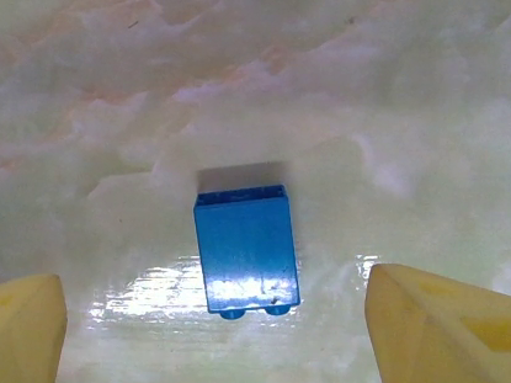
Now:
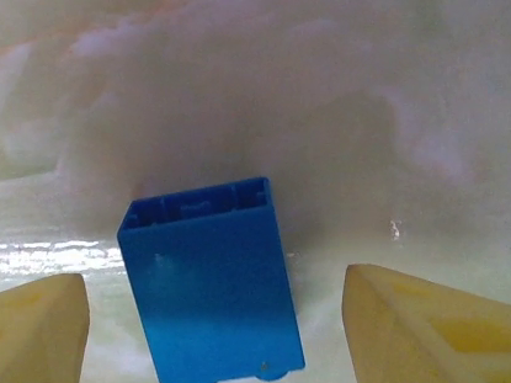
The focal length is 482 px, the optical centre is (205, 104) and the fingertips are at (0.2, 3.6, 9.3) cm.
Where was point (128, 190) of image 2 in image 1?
[196, 187]
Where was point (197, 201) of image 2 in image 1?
[241, 194]
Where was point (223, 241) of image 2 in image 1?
[257, 217]
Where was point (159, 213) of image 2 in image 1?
[216, 200]
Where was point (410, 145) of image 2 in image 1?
[371, 172]
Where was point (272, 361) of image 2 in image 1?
[280, 300]
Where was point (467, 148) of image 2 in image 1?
[405, 176]
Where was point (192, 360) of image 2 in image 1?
[231, 295]
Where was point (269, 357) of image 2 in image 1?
[278, 297]
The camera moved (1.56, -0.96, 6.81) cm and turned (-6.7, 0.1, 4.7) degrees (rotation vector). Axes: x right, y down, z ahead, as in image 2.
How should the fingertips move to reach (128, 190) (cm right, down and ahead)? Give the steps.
Same point in image 1: (196, 187)
Lens distortion: small
Without the rotation = (196, 187) rotated by (6.7, -0.1, -4.7) degrees = (200, 130)
Shift in x = 200 − 128 = 72 px
Pixels from centre = 200 − 205 = -5 px
Depth = (focal length × move right − pixels from centre × move ahead) / shift = (482 × 1.56 − (-5) × 6.81) / 72 = (751.92 − (-34.05)) / 72 = 785.97 / 72 = 10.9 cm
Right of the camera = (x − centre x) × depth / focal length = (128 − 205) × 10.9 / 482 = -1.7 cm
Down from the camera = (y − centre y) × depth / focal length = (190 − 104) × 10.9 / 482 = 1.9 cm
From the fingertips = (right, down, depth) − fingertips = (-1.7, 1.9, 10.9) − (0.2, 3.6, 9.3) = (-1.9, -1.7, 1.6) cm
If I closed now, would that point be between the fingertips? no
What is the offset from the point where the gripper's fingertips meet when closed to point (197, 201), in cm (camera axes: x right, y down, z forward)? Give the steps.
Same point in image 1: (241, 194)
Lens distortion: small
Without the rotation = (241, 194) rotated by (6.7, -0.1, -4.7) degrees = (244, 134)
Shift in y = 134 − 201 = -67 px
Pixels from centre = 134 − 104 = 30 px
Depth = (focal length × move down − pixels from centre × move ahead) / shift = (482 × (-0.96) − 30 × 6.81) / (-67) = (-462.72 − 204.3) / (-67) = -667.02 / (-67) = 10.0 cm
Right of the camera = (x − centre x) × depth / focal length = (197 − 205) × 10.0 / 482 = -0.2 cm
Down from the camera = (y − centre y) × depth / focal length = (201 − 104) × 10.0 / 482 = 2.0 cm
From the fingertips = (right, down, depth) − fingertips = (-0.2, 2.0, 10.0) − (0.2, 3.6, 9.3) = (-0.4, -1.6, 0.7) cm
If I closed now, would that point be between the fingertips? maybe
